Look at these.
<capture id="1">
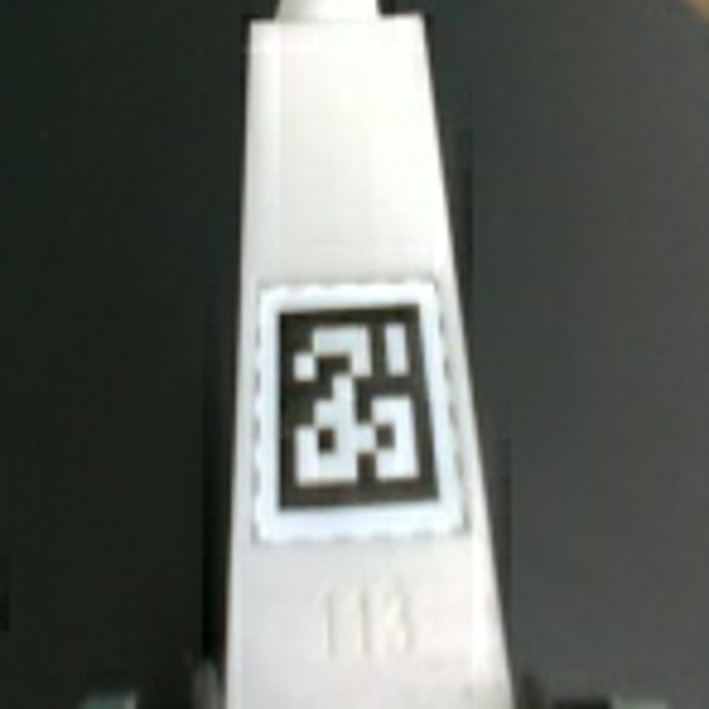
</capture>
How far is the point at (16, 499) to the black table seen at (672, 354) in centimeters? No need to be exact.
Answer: Approximately 16 centimetres.
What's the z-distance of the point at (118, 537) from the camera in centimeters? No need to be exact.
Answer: Approximately 17 centimetres.
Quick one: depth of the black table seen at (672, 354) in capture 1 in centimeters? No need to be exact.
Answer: Approximately 20 centimetres.
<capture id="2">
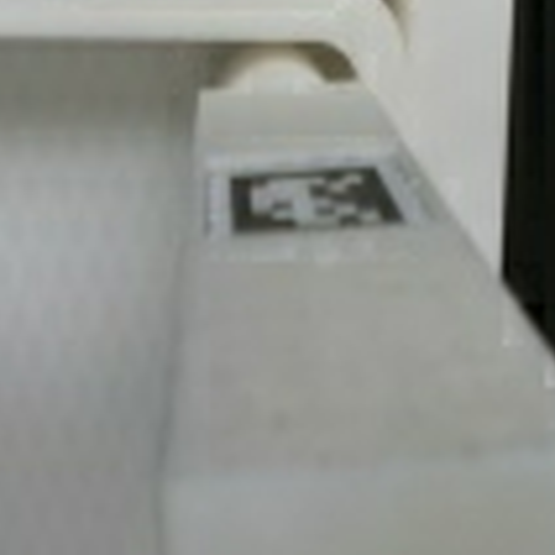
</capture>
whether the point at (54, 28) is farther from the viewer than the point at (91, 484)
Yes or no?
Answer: No.
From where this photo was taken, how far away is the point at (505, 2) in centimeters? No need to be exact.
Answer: Approximately 16 centimetres.
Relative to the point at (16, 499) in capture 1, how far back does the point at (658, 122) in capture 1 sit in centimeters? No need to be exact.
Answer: Approximately 7 centimetres.
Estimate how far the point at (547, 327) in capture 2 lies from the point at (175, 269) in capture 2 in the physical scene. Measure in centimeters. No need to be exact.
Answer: Approximately 9 centimetres.
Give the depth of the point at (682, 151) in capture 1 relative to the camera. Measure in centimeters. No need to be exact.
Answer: Approximately 23 centimetres.
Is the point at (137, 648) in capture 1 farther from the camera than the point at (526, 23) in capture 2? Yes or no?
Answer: No.
